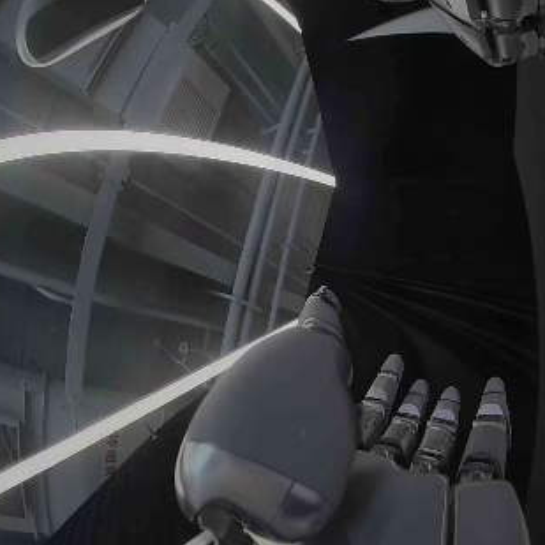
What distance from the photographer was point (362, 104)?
1.292 m

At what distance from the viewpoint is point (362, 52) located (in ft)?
3.378

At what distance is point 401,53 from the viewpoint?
35.11 inches

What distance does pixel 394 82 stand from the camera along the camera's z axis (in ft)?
3.406

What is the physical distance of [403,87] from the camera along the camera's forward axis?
1026 millimetres

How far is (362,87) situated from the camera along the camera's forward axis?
1200 mm

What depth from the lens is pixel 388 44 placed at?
0.905 metres
